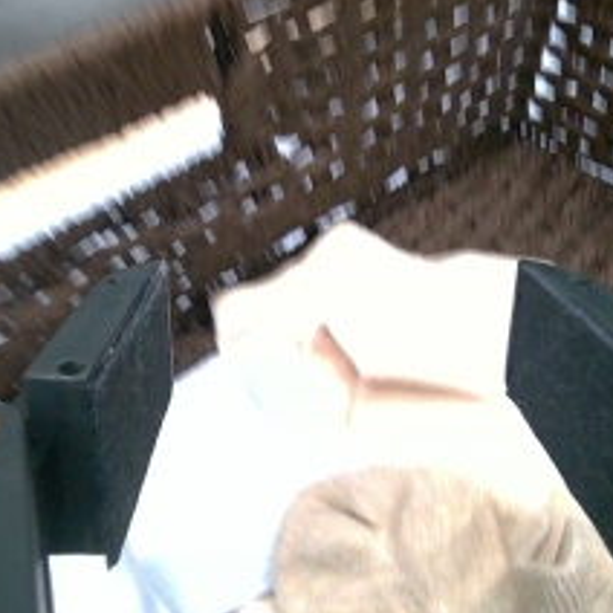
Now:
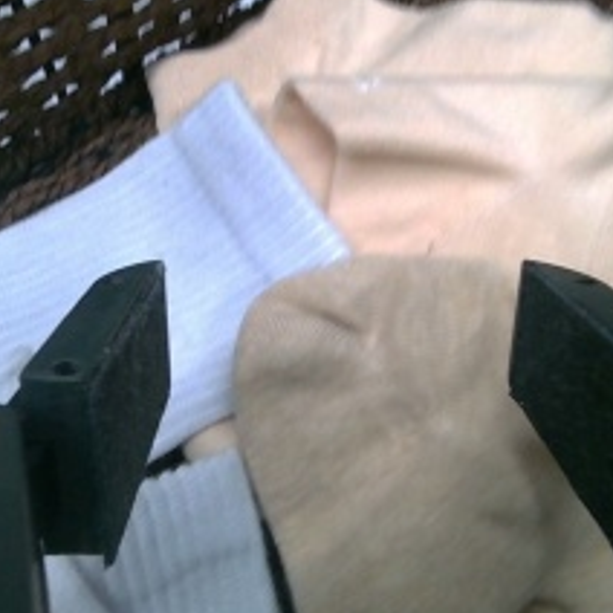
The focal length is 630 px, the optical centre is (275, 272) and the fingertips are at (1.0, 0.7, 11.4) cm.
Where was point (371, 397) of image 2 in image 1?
[383, 583]
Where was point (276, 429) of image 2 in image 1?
[307, 605]
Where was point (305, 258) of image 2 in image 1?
[332, 466]
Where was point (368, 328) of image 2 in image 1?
[381, 524]
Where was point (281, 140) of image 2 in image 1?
[315, 366]
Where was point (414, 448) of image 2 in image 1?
out of view
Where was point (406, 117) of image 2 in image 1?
[414, 350]
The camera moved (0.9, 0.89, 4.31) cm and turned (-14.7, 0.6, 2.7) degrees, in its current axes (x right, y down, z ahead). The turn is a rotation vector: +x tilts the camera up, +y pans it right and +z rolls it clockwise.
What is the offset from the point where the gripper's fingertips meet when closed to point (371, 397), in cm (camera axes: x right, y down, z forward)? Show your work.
Match in image 1: (383, 583)
Lens distortion: small
With the camera's turn undone = (383, 583) rotated by (14.7, -0.6, -2.7) degrees = (377, 396)
Shift in x = 377 − 371 = 6 px, too small to triangulate
Depth ≈ 11.9 cm
Right of the camera = (x − centre x) × depth ÷ focal length = (371 − 275) × 11.9 ÷ 630 = 1.8 cm
Down from the camera = (y − centre y) × depth ÷ focal length = (397 − 272) × 11.9 ÷ 630 = 2.4 cm
From the fingertips = (right, down, depth) − fingertips = (1.8, 2.4, 11.9) − (1.0, 0.7, 11.4) = (0.8, 1.7, 0.5) cm
Is that point where the fingertips would close? maybe
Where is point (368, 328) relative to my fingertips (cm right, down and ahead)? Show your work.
Match in image 1: (381, 524)
Lens distortion: small, but the shift is too small to rely on once the turn is undone
Depth ≈ 12.2 cm
Right of the camera = (x − centre x) × depth ÷ focal length = (368 − 275) × 12.2 ÷ 630 = 1.8 cm
Down from the camera = (y − centre y) × depth ÷ focal length = (328 − 272) × 12.2 ÷ 630 = 1.1 cm
From the fingertips = (right, down, depth) − fingertips = (1.8, 1.1, 12.2) − (1.0, 0.7, 11.4) = (0.8, 0.4, 0.8) cm
Is that point where the fingertips would close? maybe
